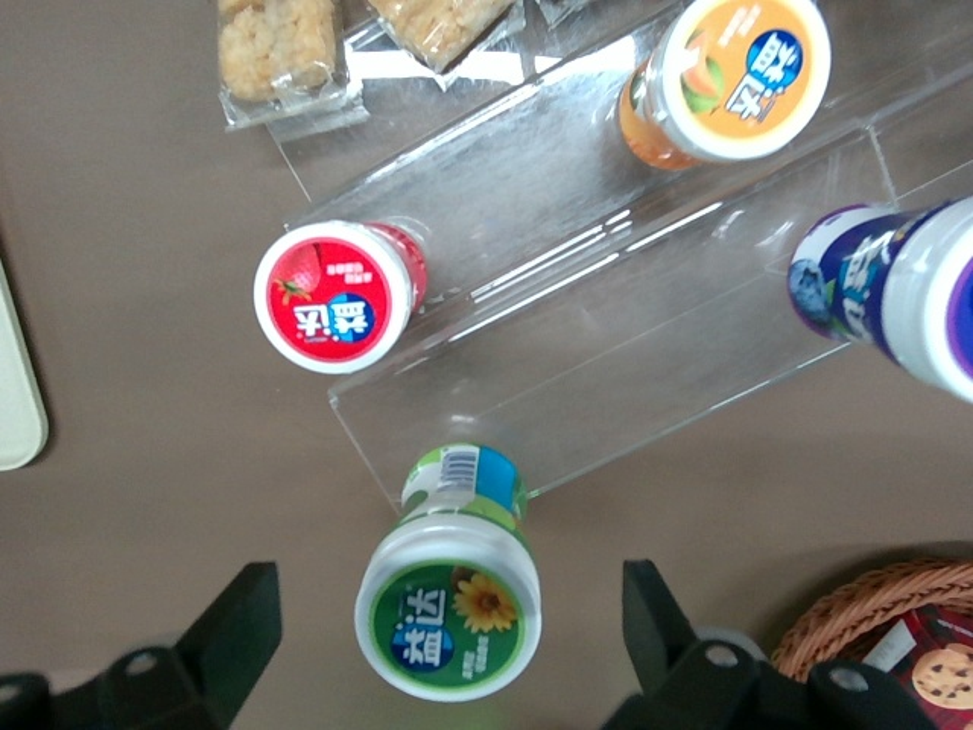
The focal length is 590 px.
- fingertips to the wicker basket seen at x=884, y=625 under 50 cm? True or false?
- True
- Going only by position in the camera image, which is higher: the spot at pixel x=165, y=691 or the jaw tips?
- The jaw tips are higher in the camera image.
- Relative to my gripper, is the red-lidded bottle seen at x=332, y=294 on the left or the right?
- Left, I think.
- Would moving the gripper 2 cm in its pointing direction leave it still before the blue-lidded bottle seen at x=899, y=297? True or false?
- False
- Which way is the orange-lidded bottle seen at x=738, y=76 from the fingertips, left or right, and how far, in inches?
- 3.5 in to the right, more or less.
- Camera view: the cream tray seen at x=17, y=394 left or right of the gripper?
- Left for the cream tray seen at x=17, y=394.
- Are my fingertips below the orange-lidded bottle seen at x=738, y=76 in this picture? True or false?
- True.
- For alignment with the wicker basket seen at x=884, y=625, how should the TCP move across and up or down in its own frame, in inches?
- The gripper should go 10.3 in to the right and 5.6 in down.
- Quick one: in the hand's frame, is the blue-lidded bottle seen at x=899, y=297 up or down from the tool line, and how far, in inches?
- Move the gripper 2.8 in up.
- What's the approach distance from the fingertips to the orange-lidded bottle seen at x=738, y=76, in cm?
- Roughly 5.2 cm.
